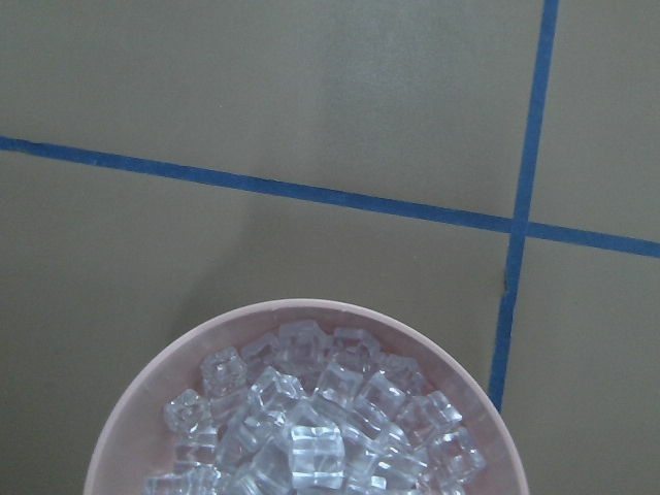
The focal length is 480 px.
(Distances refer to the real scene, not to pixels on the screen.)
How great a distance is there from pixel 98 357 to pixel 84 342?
0.014 m

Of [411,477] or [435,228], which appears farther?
[435,228]

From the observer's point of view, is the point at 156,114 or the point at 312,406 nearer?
the point at 312,406

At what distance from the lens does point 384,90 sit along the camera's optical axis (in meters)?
0.325

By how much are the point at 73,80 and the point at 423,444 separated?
32.9cm

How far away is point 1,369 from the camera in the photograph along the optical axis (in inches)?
12.63

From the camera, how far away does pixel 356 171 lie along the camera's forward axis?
0.322 meters

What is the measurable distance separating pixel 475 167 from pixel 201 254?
7.61 inches

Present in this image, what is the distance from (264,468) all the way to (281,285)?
11.2cm

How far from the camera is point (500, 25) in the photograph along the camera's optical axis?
12.84 inches

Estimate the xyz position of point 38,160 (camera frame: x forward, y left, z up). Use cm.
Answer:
(33.0, 20.3, 6.0)

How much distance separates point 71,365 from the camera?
1.048 ft

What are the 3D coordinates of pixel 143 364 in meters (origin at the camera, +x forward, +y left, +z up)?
(0.318, 0.125, -0.079)

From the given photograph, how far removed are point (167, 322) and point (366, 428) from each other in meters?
0.151

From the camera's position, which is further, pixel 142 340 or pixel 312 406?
pixel 142 340

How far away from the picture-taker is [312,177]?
1.058 feet

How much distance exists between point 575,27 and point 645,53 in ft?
0.162

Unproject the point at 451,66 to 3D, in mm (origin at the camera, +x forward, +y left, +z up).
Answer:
(325, -82, 122)

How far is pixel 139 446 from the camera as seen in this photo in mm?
250

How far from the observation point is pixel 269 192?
0.322m

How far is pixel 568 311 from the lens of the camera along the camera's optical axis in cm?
31.1
